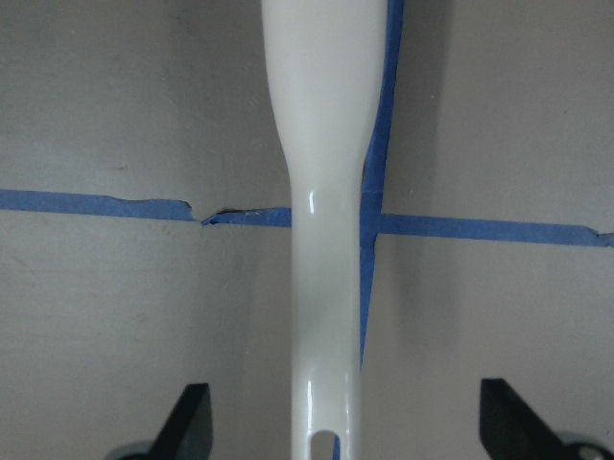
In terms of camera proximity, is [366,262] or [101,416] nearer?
[366,262]

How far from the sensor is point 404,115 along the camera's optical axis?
0.631 ft

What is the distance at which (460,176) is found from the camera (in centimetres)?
20.1

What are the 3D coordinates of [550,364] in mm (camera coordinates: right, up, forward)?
(127, -70, 233)

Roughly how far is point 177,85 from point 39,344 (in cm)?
15.6

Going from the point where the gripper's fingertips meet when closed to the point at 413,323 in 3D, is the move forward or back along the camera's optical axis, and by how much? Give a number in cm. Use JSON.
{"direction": "forward", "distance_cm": 6.6}

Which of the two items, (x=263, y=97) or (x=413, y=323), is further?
(x=413, y=323)

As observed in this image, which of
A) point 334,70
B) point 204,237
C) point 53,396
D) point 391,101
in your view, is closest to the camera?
point 334,70

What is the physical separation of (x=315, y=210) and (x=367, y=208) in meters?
0.07

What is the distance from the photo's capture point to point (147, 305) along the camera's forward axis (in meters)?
0.23

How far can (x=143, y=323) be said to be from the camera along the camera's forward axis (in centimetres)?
22.9

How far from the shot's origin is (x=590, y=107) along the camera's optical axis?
0.19 metres

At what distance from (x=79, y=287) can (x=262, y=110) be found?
0.420 ft

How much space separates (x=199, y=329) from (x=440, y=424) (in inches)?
5.63

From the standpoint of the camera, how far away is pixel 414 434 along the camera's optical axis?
0.25 metres

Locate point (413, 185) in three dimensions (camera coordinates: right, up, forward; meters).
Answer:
(0.048, 0.021, 0.202)

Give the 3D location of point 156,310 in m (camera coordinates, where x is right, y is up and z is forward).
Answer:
(-0.077, -0.040, 0.226)

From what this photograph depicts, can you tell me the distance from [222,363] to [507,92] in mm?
190

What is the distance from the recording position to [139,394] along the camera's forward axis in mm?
244

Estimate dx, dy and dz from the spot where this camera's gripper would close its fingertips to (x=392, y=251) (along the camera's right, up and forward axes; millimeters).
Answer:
(28, 48, 53)

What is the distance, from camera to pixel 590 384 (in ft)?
0.78

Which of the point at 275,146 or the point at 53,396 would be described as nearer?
the point at 275,146

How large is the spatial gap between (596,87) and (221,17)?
15.9 centimetres

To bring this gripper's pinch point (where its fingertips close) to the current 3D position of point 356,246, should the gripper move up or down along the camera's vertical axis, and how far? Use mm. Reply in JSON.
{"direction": "up", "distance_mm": 53}

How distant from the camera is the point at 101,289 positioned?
223 mm

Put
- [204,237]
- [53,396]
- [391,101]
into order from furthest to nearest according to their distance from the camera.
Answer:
1. [53,396]
2. [204,237]
3. [391,101]

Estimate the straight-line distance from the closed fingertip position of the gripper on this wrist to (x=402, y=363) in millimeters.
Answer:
84
